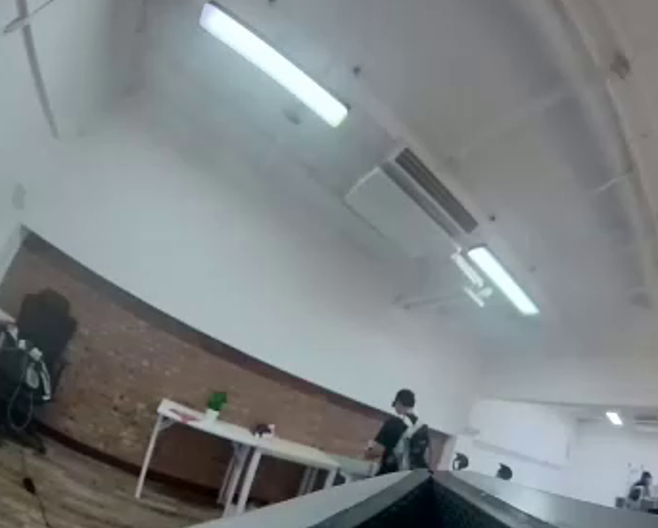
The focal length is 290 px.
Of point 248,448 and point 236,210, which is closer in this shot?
point 248,448

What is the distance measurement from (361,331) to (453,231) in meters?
1.649

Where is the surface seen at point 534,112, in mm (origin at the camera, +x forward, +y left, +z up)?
(1766, -1407, 1231)

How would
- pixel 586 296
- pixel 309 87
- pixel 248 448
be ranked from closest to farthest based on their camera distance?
pixel 309 87 < pixel 248 448 < pixel 586 296

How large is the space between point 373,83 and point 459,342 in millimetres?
3645

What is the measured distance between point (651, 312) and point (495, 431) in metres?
2.938

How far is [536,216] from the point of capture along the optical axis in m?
2.383

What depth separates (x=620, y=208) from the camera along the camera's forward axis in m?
1.769

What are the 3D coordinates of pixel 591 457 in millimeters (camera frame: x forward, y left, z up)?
(2605, -3978, -2956)

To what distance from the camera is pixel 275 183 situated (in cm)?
336.1

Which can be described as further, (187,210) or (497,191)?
(187,210)

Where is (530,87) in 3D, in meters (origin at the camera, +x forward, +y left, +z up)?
(1.659, -1.293, 1.353)

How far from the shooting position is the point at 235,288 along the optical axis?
9.516ft

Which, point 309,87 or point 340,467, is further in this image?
point 340,467

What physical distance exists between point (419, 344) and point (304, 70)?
10.815 ft

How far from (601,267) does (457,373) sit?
257.9cm

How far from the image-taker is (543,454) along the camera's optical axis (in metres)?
3.216

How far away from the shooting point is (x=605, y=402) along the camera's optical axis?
85.08 inches

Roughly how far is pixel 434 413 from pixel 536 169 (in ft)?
10.913

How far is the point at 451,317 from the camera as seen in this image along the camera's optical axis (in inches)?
161.86

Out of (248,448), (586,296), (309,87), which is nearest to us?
(309,87)

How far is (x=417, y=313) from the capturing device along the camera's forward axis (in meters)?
3.814

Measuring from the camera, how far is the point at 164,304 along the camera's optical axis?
102.43 inches
